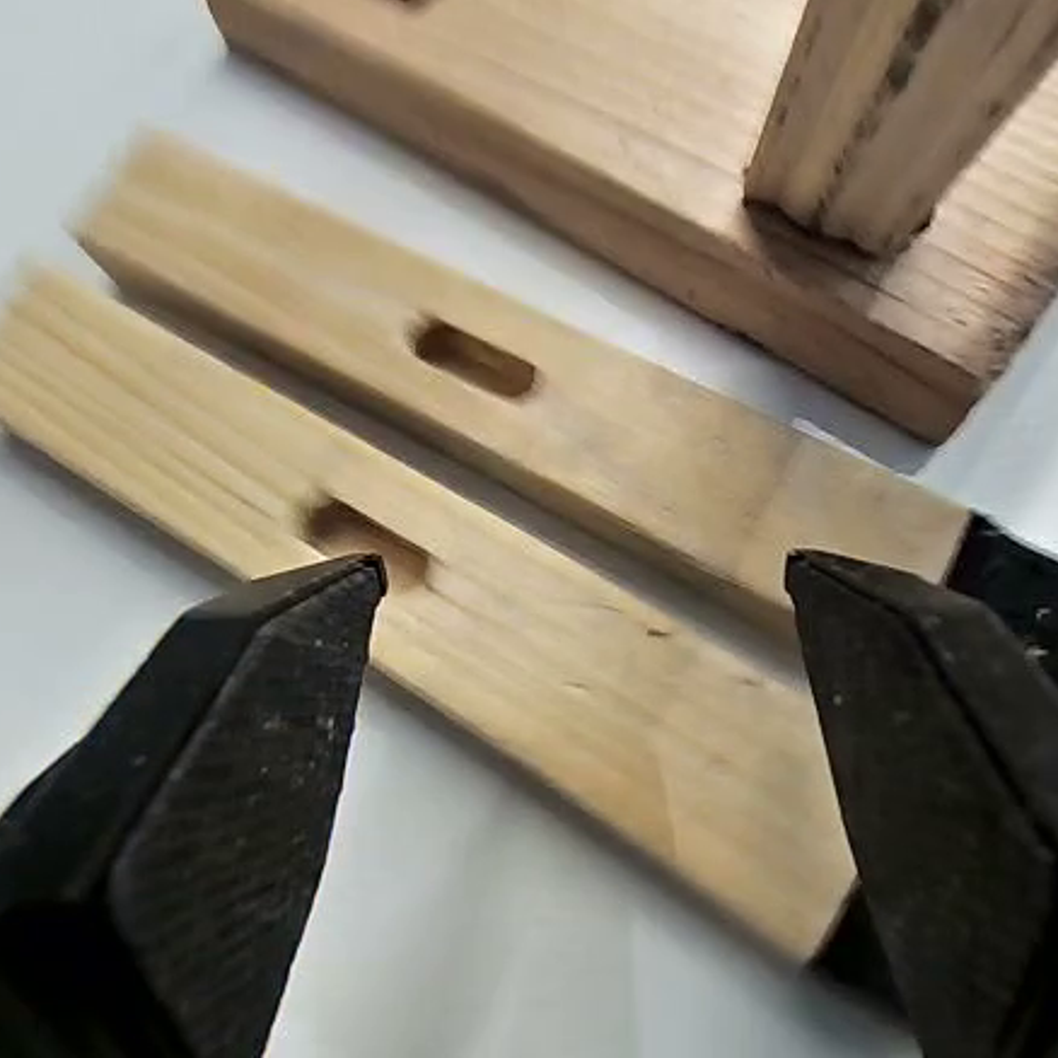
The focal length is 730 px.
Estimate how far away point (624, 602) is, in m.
0.139
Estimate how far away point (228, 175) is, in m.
0.176
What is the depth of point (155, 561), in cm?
16.7
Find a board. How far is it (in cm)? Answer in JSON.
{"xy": [689, 479], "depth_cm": 14.4}
